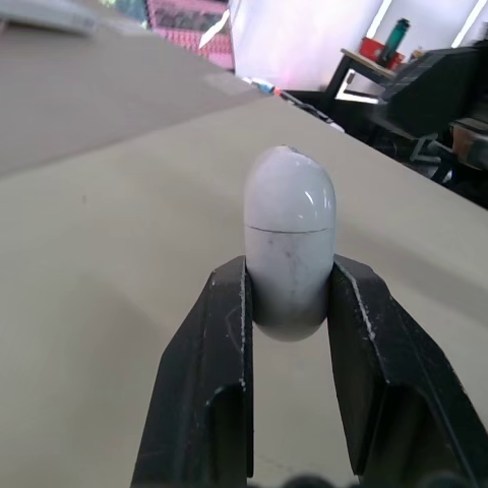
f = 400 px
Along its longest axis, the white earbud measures 4 cm.
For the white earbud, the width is 2 cm.
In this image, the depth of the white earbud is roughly 8 cm.
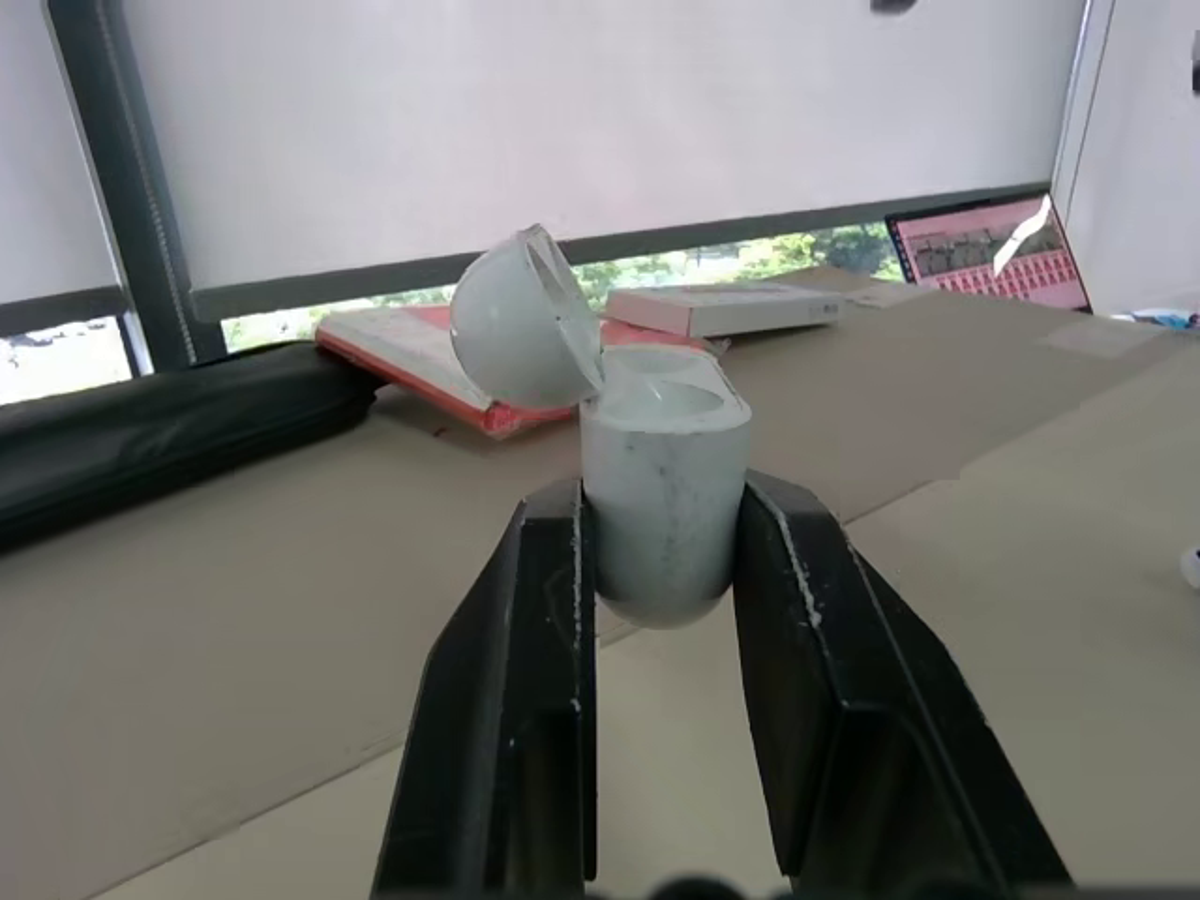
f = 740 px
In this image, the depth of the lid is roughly 8 cm.
